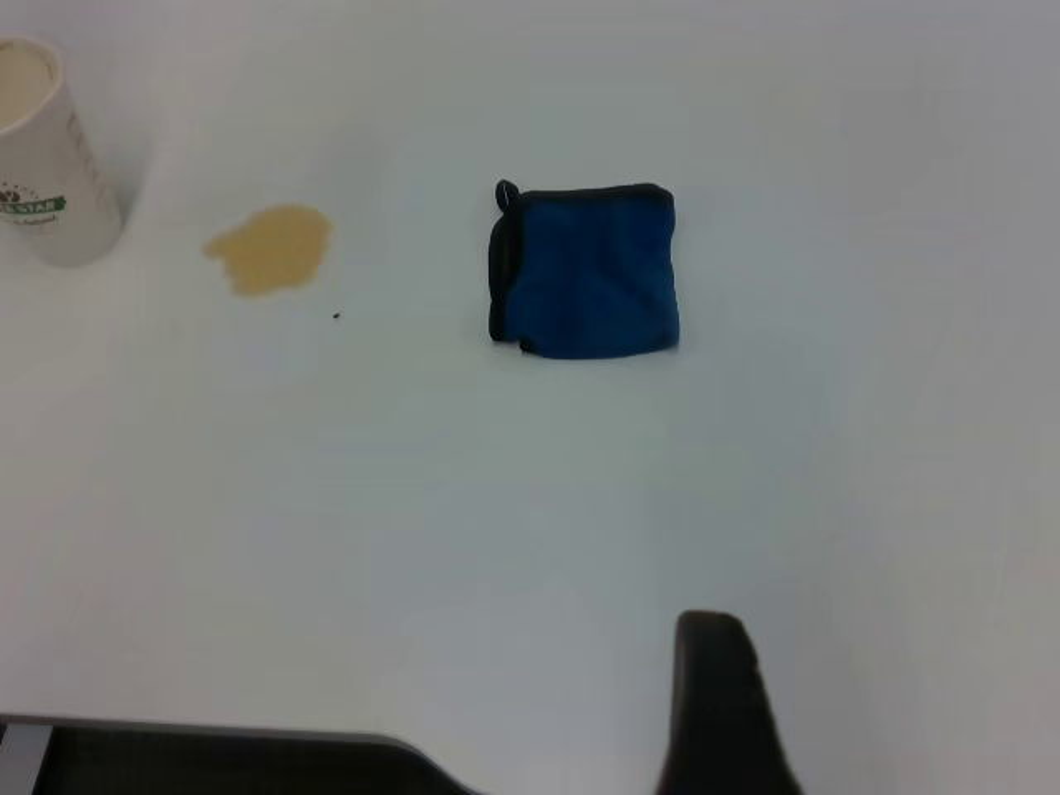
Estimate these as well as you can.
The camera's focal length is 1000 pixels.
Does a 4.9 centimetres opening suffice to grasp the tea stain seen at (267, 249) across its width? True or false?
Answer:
false
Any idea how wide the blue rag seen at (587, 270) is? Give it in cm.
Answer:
10.9 centimetres
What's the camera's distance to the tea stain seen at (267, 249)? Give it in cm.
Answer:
64.0 centimetres
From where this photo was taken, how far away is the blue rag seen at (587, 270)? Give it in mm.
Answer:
594 millimetres
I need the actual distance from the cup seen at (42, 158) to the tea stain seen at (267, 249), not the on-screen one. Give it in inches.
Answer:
5.4 inches
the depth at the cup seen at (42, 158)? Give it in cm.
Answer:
55.1 centimetres
